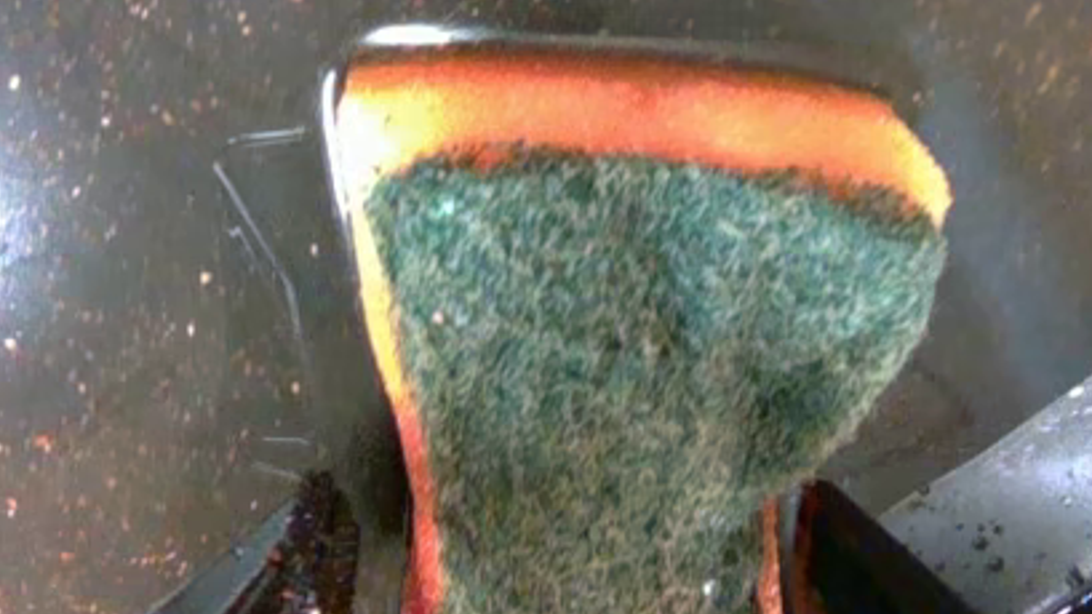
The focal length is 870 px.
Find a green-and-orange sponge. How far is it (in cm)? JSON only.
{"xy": [639, 356], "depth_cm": 8.2}
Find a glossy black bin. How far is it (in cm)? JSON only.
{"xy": [38, 60], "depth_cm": 8.5}
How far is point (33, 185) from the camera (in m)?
0.089
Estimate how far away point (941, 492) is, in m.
0.116
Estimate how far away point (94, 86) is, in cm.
8.7
